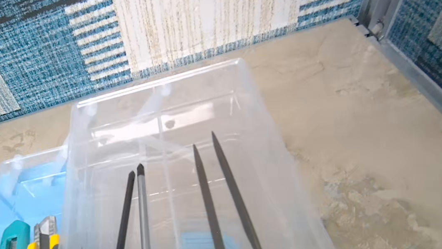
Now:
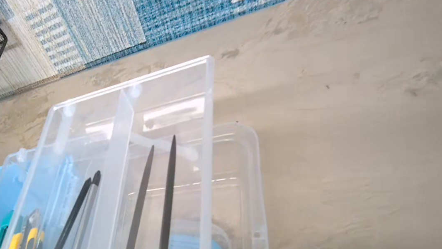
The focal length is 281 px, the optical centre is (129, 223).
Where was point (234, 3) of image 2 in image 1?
[93, 80]
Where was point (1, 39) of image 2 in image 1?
out of view
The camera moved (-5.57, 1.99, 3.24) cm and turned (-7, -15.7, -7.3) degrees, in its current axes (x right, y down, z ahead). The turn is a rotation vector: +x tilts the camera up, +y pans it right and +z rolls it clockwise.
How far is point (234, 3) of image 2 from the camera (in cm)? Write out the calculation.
Match in image 1: (93, 80)
Lens distortion: small, but non-square pixels can throw off triangulation
Depth by eye ≈ 41.0 cm
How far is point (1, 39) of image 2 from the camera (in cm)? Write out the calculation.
Match in image 1: out of view, so can't triangulate
Depth by eye ≈ 51.4 cm
